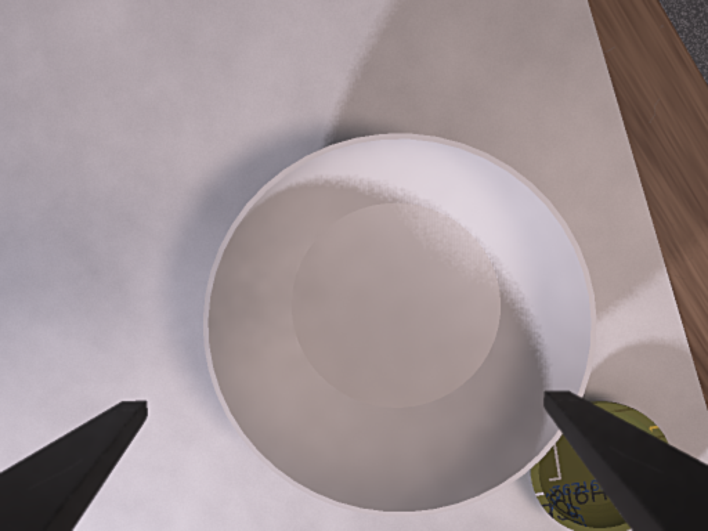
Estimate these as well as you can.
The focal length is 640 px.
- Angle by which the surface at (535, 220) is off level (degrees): 71
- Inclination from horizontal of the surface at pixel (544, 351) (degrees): 56
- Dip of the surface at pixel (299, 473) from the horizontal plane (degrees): 86
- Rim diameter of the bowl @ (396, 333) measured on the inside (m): 0.163
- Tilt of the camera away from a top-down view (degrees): 9
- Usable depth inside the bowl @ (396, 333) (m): 0.053
